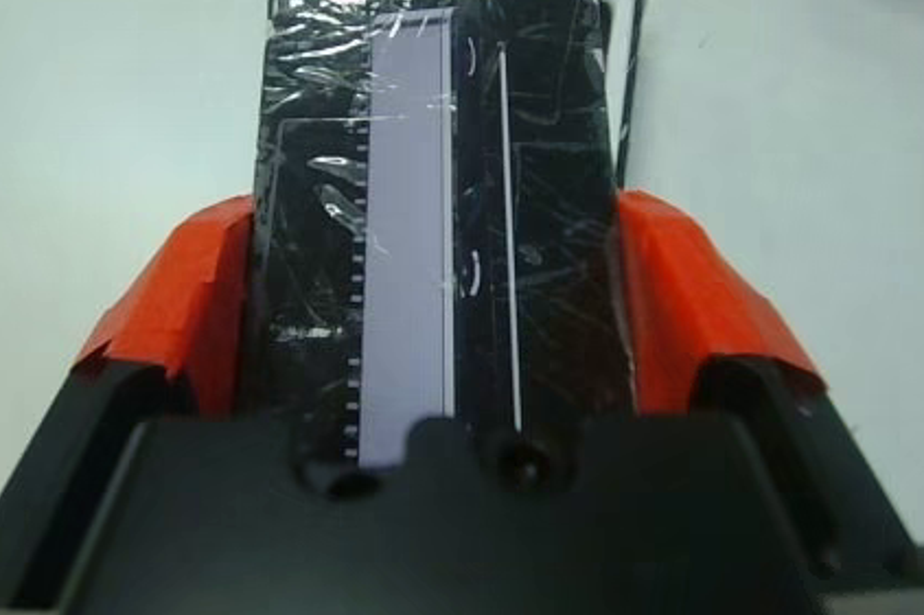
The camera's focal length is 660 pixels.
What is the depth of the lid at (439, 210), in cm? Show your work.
True size ≈ 6.1 cm
Edge pixels: (257, 200), (613, 221)
Size in pixels = sqrt((613 - 257)^2 + (221 - 200)^2) = 357 px
Depth = focal length * true size / size in pixels = 660 * 6.1 / 357 = 11.3 cm
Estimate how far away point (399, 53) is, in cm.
12.3
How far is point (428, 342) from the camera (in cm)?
10.4
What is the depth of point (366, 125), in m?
0.118
